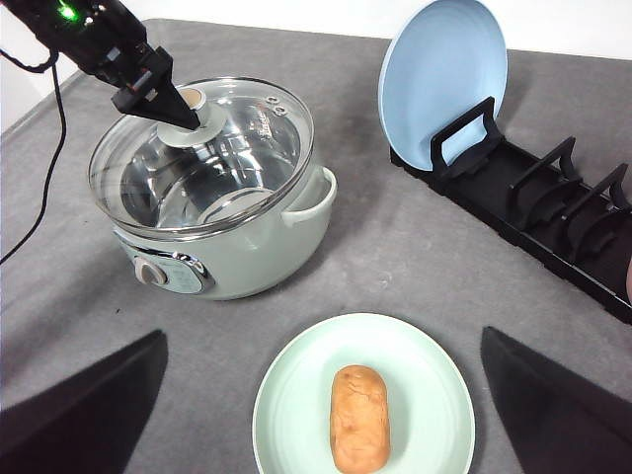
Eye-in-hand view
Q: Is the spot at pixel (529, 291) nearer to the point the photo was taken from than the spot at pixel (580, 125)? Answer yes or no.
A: yes
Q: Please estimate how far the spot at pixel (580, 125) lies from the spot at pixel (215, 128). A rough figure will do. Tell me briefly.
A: 48 centimetres or so.
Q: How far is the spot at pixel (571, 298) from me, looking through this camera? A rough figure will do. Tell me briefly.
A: That's 46 centimetres.
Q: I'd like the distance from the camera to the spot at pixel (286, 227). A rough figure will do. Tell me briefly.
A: It's about 45 centimetres away.
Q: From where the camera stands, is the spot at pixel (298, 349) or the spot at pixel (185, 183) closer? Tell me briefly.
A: the spot at pixel (298, 349)
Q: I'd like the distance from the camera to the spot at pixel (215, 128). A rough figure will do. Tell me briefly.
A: 48 centimetres, roughly.
